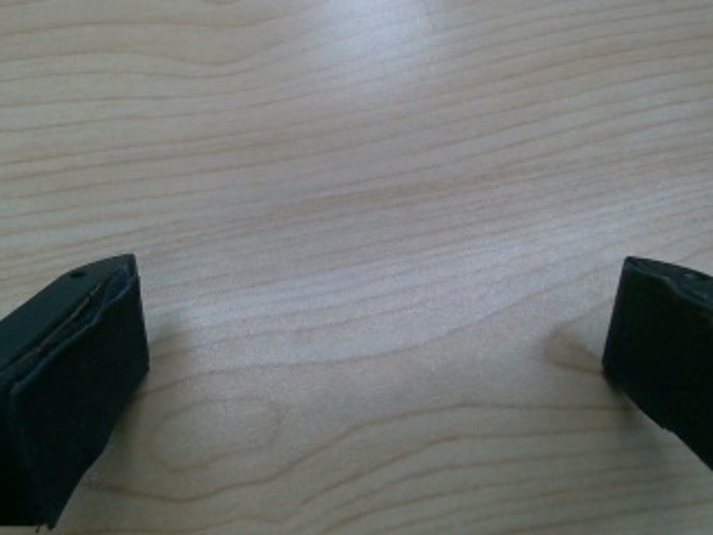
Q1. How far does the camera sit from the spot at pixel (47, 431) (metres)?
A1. approx. 0.059 m

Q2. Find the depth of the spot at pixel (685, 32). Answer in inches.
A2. approx. 5.7 in

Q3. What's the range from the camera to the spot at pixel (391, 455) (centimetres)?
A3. approx. 9.2 cm

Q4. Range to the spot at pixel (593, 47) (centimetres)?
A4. approx. 14.0 cm

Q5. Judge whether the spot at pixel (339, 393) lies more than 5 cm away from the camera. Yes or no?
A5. yes

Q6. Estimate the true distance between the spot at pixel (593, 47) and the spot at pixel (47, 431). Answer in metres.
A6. approx. 0.157 m

